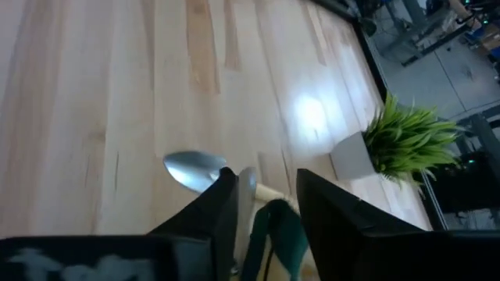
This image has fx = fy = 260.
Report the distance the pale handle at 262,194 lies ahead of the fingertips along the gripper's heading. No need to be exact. 17 cm
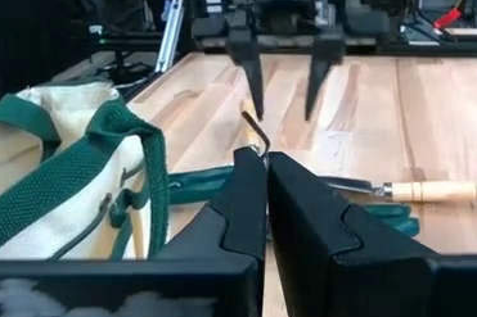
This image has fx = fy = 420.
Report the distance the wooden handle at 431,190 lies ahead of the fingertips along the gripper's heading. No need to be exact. 21 cm
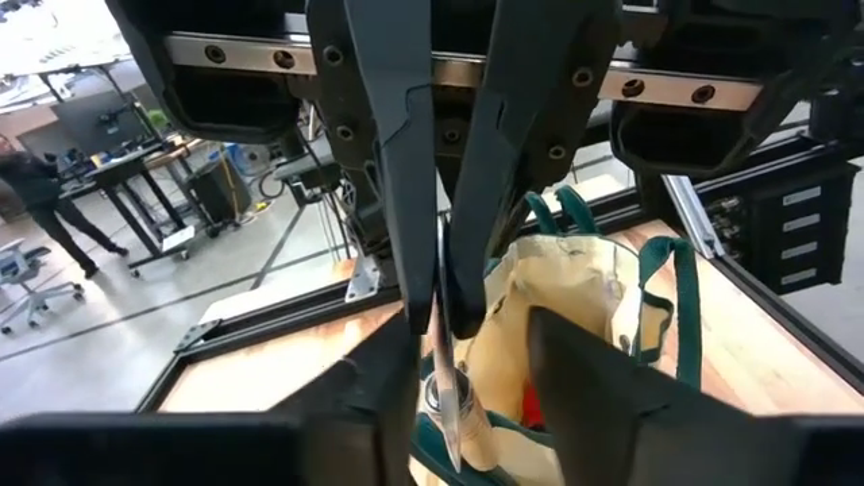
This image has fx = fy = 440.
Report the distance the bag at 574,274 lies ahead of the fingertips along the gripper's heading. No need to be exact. 26 cm
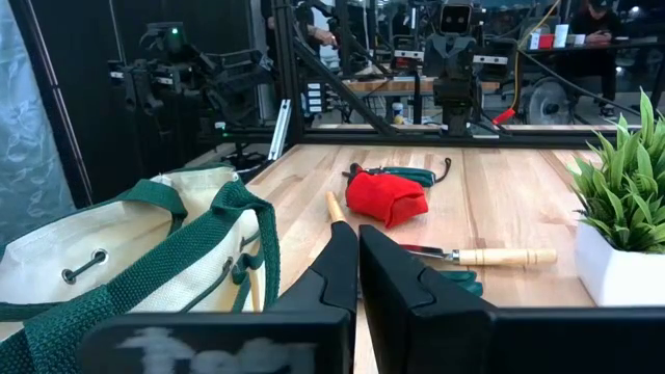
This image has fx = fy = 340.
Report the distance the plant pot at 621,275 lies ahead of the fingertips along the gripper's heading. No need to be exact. 13 cm
